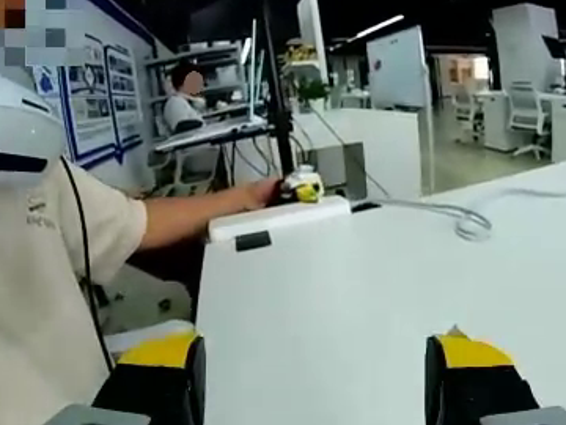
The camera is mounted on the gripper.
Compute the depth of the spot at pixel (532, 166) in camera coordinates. 280.2 cm
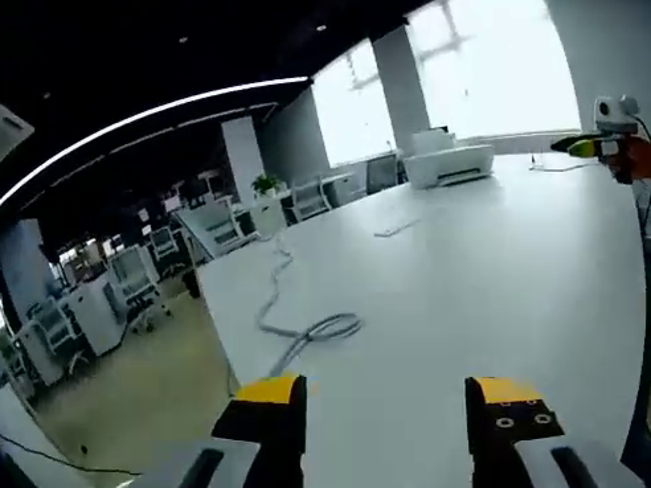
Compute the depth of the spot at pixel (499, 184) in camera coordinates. 91.4 cm
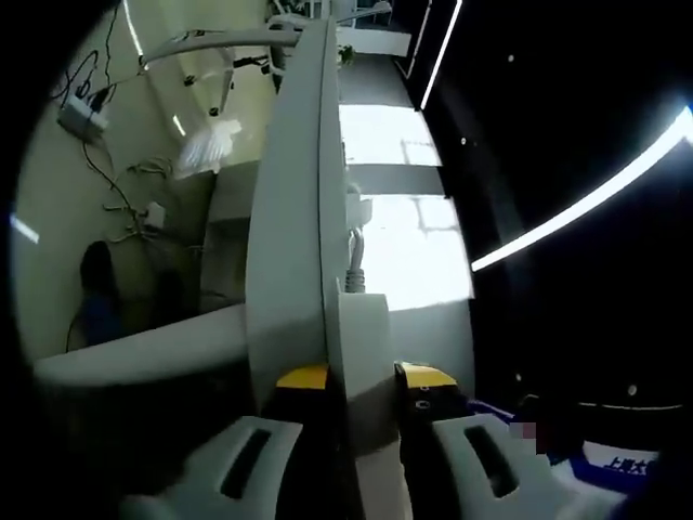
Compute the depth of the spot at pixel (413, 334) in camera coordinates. 272.7 cm
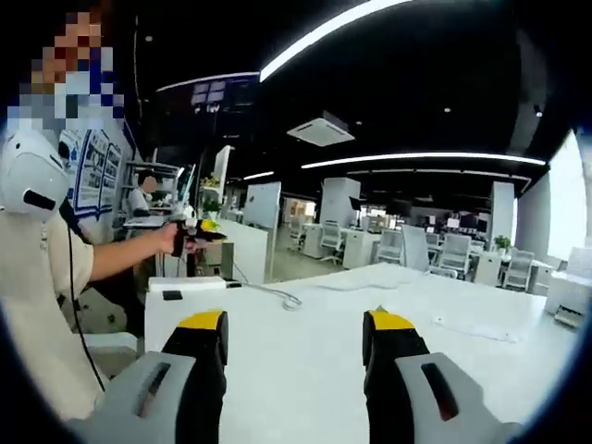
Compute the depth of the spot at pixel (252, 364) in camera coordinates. 23.0 cm
